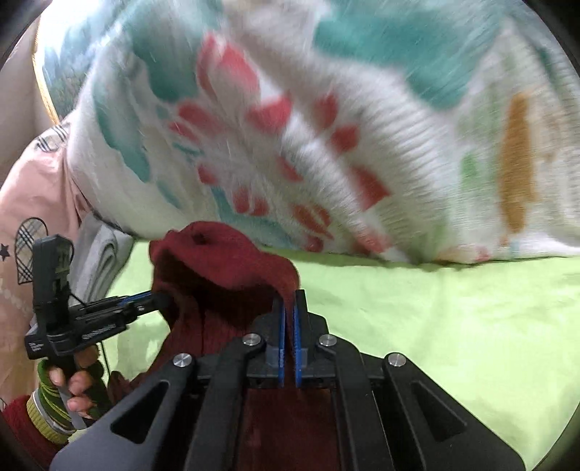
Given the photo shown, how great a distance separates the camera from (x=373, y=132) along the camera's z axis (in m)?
0.138

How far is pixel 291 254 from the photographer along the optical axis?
0.249 metres

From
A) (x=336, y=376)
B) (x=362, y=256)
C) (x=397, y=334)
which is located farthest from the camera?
(x=362, y=256)

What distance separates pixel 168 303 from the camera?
0.643 feet

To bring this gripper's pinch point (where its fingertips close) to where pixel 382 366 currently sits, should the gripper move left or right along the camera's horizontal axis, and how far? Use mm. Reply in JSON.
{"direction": "right", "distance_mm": 34}

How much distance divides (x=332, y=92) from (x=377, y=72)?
3.7 centimetres

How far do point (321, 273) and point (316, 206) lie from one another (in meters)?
0.068

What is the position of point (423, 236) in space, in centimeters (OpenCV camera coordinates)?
(12.7, 0.0, 17.9)

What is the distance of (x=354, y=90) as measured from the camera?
0.406 feet

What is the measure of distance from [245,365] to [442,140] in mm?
187

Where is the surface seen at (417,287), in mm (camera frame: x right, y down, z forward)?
(118, 46, 173)

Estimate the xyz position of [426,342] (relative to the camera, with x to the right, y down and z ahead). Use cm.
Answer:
(11.3, 8.6, 13.9)

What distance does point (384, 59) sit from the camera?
10.8 centimetres

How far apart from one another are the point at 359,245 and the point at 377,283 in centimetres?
4.5

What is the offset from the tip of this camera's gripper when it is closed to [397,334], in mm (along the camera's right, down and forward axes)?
(91, 45, 28)

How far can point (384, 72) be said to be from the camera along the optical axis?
11.3cm

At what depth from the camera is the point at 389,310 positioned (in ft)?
0.567

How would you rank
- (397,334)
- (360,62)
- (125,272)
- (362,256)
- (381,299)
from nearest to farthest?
1. (360,62)
2. (397,334)
3. (381,299)
4. (362,256)
5. (125,272)

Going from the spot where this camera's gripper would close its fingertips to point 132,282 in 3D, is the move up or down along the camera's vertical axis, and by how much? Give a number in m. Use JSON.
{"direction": "down", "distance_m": 0.049}

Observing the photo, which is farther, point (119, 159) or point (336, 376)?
point (119, 159)

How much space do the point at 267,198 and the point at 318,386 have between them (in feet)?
0.603

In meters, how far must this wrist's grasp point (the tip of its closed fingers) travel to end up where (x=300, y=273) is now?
0.100

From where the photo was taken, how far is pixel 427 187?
148 millimetres

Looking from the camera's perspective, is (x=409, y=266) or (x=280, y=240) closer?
(x=409, y=266)

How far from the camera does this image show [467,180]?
13.5 cm

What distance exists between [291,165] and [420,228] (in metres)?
0.128

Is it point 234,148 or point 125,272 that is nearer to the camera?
point 234,148
